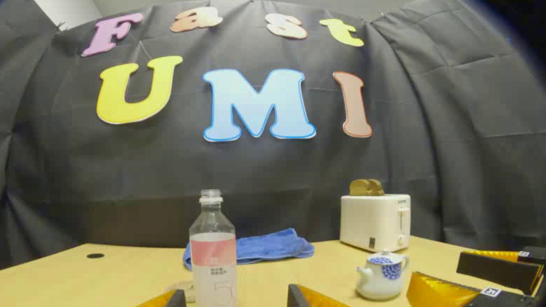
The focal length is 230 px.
- Please report the distance between the lens and the surface at 173,72. (Unit: m) Number only.
= 0.772
- does the surface at 246,222 sit closer to the lens than the surface at 344,269 does
Yes or no?
= no
- How far do you reckon the surface at 173,72 is from the surface at 106,228, in m? Number only.
= 0.721
- From this vantage point, how far off is the surface at 321,83, in m? Number only.
= 0.855
- Depth of the surface at 114,115 from the viewer, in m? Number only.
= 0.681
